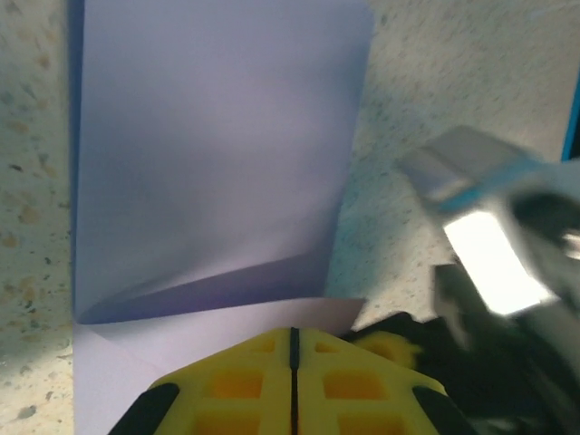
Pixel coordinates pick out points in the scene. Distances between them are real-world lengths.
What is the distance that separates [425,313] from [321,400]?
0.710ft

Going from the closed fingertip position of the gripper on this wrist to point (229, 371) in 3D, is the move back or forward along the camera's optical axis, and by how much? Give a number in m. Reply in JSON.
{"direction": "back", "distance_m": 0.023}

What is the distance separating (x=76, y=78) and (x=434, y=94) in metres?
0.174

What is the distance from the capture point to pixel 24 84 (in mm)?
75

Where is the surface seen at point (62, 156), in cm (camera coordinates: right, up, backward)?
(-5.4, 1.4, -8.2)

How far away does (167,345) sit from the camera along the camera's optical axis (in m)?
0.113

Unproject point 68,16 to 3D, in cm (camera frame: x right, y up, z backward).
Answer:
(-4.9, 4.4, -7.7)

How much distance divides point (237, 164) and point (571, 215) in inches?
3.47

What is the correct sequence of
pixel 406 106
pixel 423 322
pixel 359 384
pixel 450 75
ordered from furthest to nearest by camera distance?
pixel 450 75 → pixel 406 106 → pixel 423 322 → pixel 359 384

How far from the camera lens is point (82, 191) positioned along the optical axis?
0.285ft

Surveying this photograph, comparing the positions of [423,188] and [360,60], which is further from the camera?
[360,60]

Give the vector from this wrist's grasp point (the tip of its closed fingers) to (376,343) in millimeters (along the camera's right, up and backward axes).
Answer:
(30, -11, -33)

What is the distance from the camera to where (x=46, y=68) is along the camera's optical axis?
7.7cm

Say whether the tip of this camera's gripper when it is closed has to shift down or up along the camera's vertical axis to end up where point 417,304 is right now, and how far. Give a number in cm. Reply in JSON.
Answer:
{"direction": "down", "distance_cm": 2.6}

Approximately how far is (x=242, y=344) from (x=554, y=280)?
0.069 meters

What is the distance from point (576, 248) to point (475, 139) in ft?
0.128

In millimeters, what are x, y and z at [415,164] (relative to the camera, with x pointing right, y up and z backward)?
(36, 15, -101)

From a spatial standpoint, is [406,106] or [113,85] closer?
[113,85]

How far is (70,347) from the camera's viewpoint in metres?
0.093

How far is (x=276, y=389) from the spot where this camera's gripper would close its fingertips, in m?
0.031

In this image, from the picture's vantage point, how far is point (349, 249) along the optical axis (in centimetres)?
17.0

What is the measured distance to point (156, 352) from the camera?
111 millimetres

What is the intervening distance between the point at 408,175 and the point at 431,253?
0.155m

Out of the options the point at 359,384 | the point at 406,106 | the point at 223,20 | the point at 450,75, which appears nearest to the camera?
the point at 359,384

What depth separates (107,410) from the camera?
10.4cm

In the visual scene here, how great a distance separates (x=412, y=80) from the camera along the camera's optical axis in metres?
0.175
